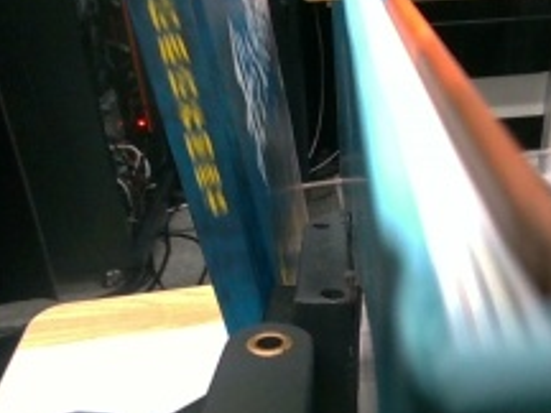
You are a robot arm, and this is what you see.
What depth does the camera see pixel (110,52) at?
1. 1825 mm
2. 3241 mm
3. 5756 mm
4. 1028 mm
1

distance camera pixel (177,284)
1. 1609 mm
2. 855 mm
1

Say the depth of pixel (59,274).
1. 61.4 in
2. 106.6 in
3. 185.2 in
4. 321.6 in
1

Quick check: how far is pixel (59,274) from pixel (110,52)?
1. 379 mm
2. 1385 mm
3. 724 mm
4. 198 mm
3

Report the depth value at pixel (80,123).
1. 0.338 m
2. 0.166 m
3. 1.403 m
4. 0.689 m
3

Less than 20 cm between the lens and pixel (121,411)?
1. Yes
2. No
2

